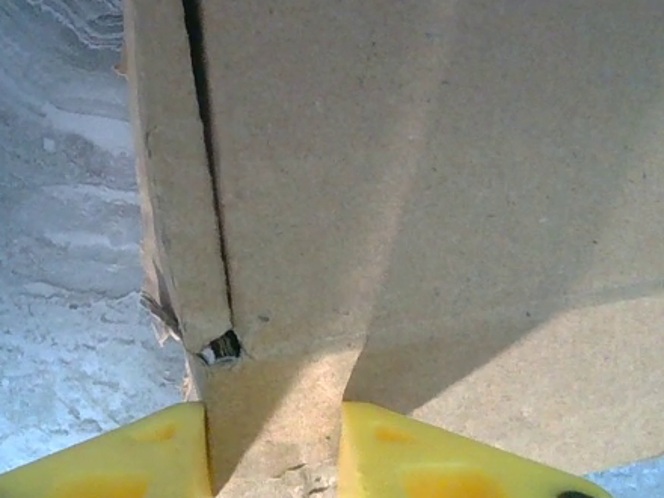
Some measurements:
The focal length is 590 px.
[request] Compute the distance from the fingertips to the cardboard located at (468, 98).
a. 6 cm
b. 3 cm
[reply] a
